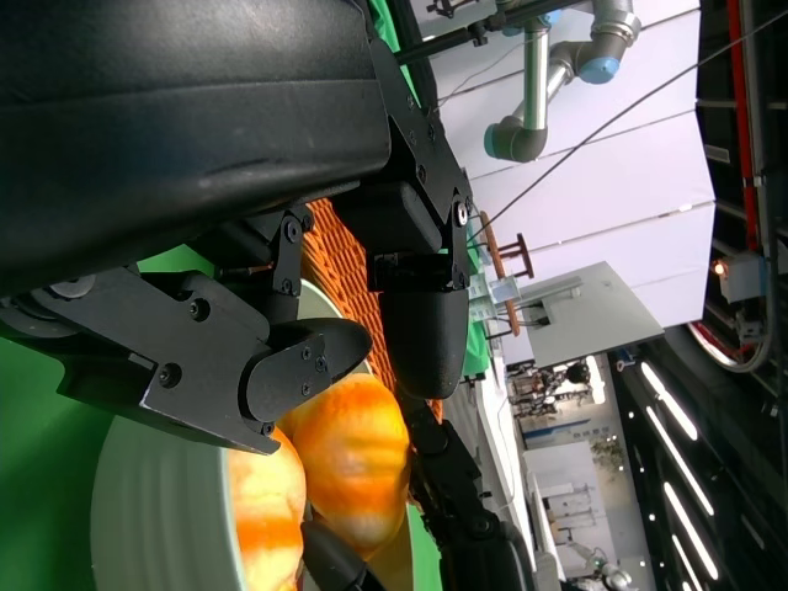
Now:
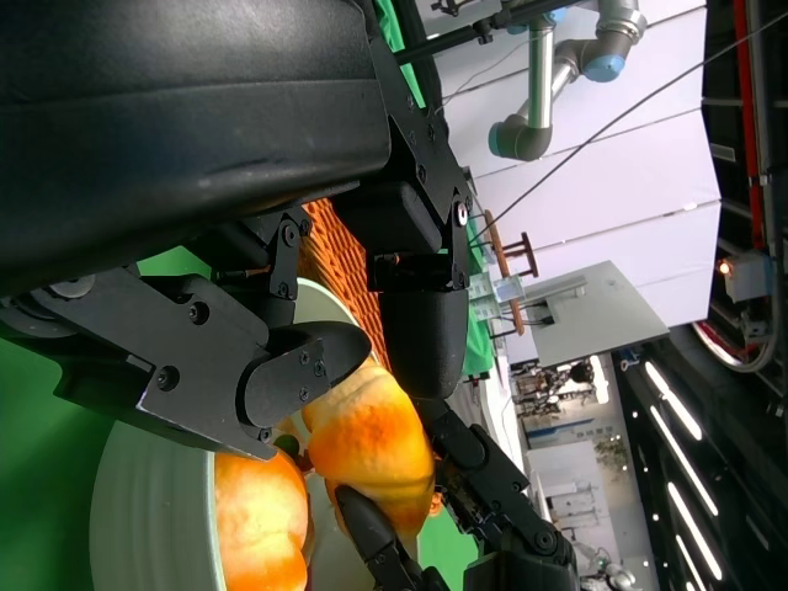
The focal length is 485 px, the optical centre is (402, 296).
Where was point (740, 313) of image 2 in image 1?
[735, 313]
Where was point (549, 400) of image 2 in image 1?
[546, 401]
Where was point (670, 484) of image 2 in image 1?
[666, 484]
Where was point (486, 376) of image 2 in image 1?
[482, 376]
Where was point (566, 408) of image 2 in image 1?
[563, 408]
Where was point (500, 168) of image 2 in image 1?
[496, 169]
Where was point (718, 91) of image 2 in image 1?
[712, 93]
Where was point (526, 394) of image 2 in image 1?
[522, 395]
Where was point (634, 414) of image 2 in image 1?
[631, 414]
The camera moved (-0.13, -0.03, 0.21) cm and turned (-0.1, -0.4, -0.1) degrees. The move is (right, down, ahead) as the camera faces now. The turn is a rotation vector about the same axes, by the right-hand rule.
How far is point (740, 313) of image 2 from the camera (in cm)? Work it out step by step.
In image 1: (735, 313)
Lens distortion: small
With the camera's turn undone = (735, 313) rotated by (0.1, 0.4, 0.1) degrees = (740, 313)
Disparity in x = 740 - 740 = 0 px, too small to triangulate
Depth by eye ≈ 474.9 cm
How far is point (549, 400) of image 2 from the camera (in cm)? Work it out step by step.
In image 1: (546, 401)
Lens distortion: small
With the camera's turn undone = (546, 401) rotated by (0.1, 0.4, 0.1) degrees = (549, 401)
Disparity in y = 401 - 400 = 1 px, too small to triangulate
Depth by eye ≈ 501.8 cm
